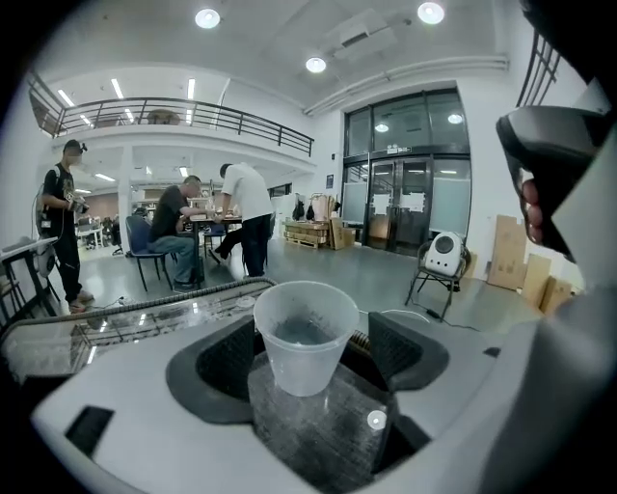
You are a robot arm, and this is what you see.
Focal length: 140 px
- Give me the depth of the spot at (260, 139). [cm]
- It's 346.1 centimetres away.
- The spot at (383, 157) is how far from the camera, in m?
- It's 3.260 metres away.
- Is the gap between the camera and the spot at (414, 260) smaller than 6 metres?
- yes
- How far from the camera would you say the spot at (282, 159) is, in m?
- Estimated at 3.851 metres.
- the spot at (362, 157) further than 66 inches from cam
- yes
